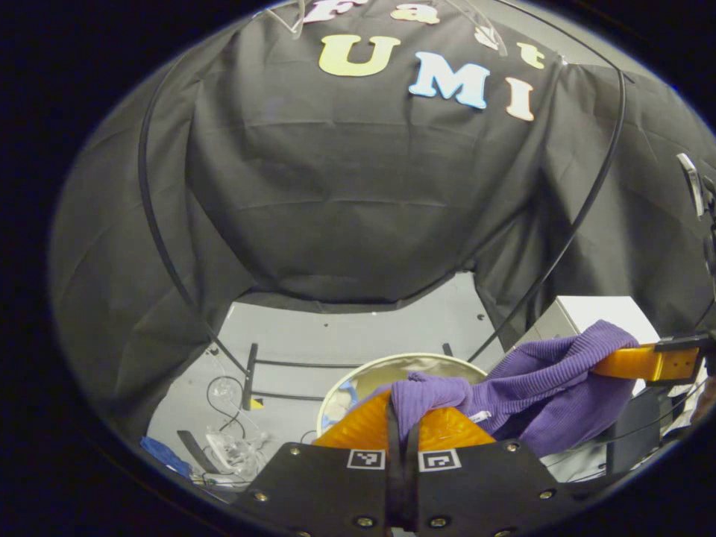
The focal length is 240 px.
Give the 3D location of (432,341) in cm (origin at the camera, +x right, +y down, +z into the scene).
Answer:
(33.4, 38.5, 101.4)

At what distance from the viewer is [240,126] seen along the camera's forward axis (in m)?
0.663

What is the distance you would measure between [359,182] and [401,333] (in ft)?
2.513

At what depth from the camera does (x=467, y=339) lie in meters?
1.039

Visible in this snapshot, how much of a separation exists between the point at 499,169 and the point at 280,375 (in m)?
1.399

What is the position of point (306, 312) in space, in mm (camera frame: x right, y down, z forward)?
(-242, 224, 1060)

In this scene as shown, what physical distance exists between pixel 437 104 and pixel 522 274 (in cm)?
111.2

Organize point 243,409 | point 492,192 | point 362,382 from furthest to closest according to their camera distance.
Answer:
1. point 492,192
2. point 243,409
3. point 362,382

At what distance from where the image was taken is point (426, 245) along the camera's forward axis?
3.664ft

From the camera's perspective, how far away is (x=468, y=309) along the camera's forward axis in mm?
1243

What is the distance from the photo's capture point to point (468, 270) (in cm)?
147.5

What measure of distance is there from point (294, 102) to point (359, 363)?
1167 millimetres

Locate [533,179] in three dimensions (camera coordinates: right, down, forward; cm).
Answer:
(91.2, -55.9, 92.9)

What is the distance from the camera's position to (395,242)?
106.3 centimetres

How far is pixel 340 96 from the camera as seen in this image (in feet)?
2.215

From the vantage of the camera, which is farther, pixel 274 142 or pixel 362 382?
pixel 274 142

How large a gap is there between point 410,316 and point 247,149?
112.1 centimetres

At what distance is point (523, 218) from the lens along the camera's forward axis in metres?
1.092

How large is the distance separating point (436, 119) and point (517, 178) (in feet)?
1.939

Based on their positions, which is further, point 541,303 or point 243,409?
point 541,303

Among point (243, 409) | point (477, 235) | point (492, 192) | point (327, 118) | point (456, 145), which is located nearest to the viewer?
point (243, 409)

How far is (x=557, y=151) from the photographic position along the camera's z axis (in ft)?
2.458

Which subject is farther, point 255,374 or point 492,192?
point 492,192
